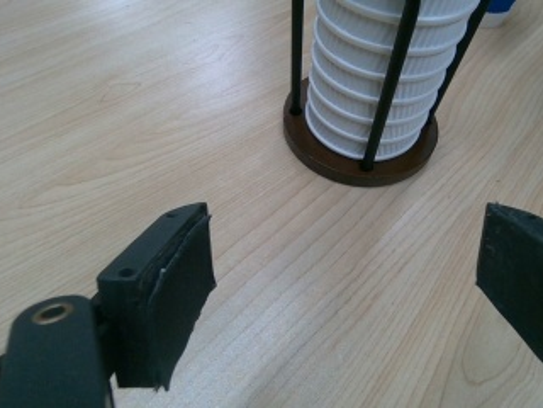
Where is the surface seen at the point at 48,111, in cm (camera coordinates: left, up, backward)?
(15.2, 6.3, -26.6)

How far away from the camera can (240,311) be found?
186 millimetres

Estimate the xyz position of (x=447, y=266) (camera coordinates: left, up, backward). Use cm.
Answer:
(-9.9, -3.5, -19.9)

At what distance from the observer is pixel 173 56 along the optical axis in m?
0.303

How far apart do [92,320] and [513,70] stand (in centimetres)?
36.8

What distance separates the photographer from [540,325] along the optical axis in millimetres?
70

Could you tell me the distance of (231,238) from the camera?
0.210 metres

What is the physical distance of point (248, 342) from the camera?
6.99 inches

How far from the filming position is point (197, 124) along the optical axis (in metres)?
0.260

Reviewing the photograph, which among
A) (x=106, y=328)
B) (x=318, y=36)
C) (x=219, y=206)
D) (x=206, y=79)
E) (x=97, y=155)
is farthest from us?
(x=206, y=79)

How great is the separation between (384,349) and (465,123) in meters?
0.184

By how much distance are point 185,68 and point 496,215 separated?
0.266 metres

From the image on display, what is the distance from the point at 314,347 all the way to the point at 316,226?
0.068m

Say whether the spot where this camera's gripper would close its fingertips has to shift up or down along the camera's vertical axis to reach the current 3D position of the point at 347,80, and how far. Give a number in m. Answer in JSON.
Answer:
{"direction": "up", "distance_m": 0.072}

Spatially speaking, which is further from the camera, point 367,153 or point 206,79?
point 206,79

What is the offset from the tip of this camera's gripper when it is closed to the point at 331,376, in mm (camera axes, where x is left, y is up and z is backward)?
(-8, -72, -56)

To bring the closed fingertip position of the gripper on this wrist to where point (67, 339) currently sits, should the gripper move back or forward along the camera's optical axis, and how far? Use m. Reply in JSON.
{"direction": "back", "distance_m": 0.053}

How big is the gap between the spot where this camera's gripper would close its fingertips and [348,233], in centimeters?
10.2

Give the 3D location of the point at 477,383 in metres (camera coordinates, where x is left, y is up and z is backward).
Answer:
(-0.098, -0.085, -0.164)

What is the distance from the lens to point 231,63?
0.299 metres

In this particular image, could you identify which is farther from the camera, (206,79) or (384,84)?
(206,79)

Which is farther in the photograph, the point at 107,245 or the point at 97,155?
the point at 97,155

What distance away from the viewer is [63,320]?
0.064m

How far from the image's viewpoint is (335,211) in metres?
0.220

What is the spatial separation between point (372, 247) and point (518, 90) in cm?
20.8

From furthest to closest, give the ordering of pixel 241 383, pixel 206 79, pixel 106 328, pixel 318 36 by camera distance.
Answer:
1. pixel 206 79
2. pixel 318 36
3. pixel 241 383
4. pixel 106 328

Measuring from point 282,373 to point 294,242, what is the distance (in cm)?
6.9
